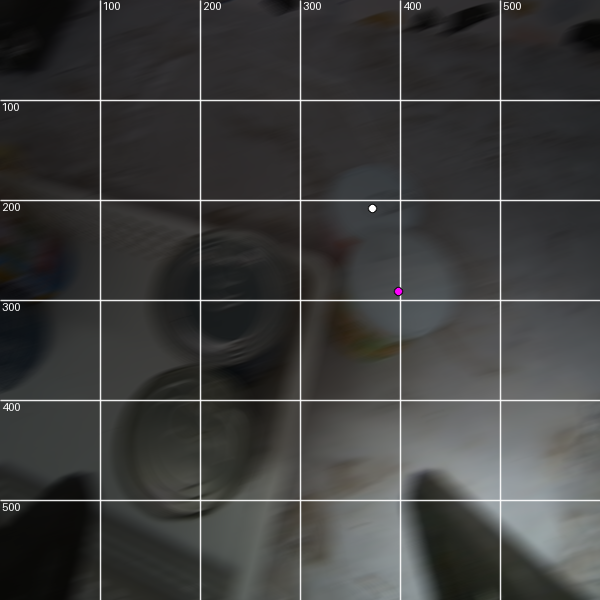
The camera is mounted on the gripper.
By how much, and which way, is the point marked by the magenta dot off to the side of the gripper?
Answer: It comes to 9.7 centimetres to the right.
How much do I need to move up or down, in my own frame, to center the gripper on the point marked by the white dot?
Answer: About 2.4 centimetres up.
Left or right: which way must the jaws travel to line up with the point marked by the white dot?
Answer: Going by the photo, right.
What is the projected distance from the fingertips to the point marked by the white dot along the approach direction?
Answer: Close to 22.3 centimetres.
